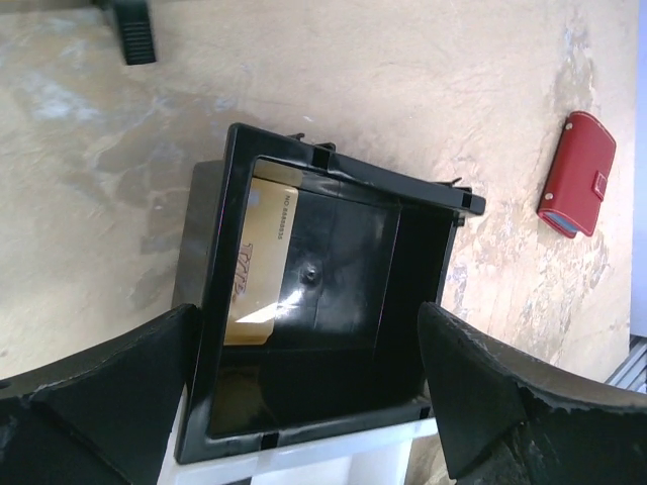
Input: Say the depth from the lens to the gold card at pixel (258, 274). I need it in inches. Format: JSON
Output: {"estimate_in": 7.5}
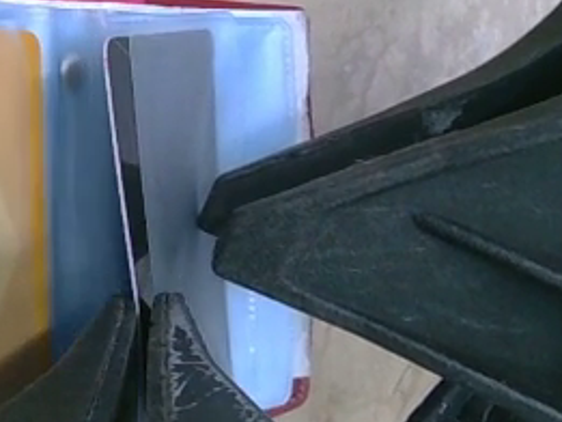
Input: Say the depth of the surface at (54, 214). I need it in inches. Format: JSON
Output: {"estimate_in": 5.6}
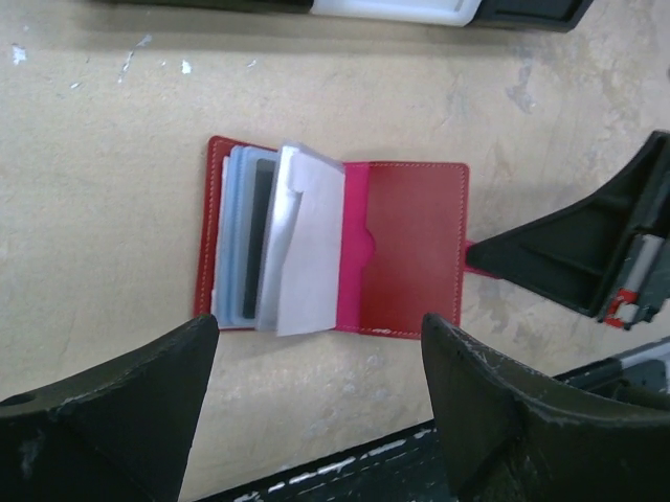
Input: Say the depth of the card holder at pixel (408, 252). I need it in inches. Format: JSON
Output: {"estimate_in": 9.4}
